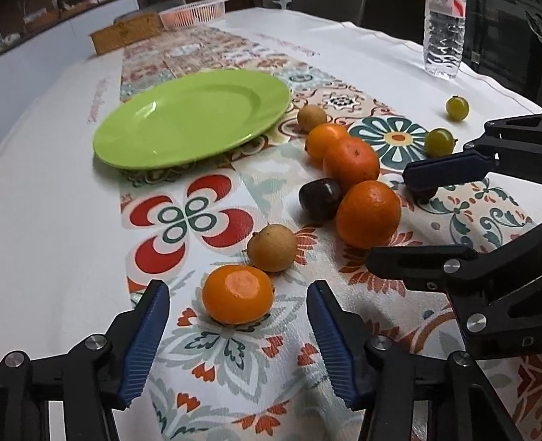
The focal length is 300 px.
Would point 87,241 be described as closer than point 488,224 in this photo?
No

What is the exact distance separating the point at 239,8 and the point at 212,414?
2.71 m

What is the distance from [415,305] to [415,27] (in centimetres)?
275.0

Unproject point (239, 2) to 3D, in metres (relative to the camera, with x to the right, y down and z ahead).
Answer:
(-0.211, -1.848, 2.002)

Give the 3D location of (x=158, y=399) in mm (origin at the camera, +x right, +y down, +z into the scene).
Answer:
(-53, 90, 120)

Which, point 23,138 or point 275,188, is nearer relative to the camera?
point 275,188

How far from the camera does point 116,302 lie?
15.9 centimetres

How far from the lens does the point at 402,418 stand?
49mm

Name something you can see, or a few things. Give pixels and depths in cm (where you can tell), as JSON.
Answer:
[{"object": "water bottle", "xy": [443, 11]}, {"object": "wooden box", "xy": [123, 35], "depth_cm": 79.1}, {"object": "large orange", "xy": [368, 212], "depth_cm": 15.1}, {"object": "pink basket", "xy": [192, 14], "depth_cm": 80.9}, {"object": "longan", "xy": [272, 247], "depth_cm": 15.5}, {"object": "empty green plate", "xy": [192, 116], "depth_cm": 30.4}]

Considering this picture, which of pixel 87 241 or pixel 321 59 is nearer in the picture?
pixel 87 241

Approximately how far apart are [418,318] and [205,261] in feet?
0.42

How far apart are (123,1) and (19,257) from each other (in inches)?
76.75

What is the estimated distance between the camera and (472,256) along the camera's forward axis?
95 mm

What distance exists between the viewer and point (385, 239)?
0.16 metres

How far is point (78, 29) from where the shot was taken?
1.28 m

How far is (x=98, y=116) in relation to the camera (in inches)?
14.59

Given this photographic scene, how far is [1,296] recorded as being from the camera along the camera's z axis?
0.16 m

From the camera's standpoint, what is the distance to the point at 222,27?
748mm
